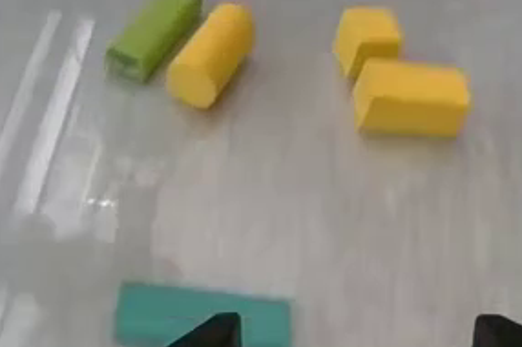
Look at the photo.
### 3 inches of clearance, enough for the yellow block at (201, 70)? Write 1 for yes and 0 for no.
1

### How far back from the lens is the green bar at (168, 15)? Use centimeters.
35.0 centimeters.

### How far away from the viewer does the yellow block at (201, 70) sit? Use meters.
0.312 meters.

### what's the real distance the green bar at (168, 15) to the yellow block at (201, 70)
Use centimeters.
6.3 centimeters.

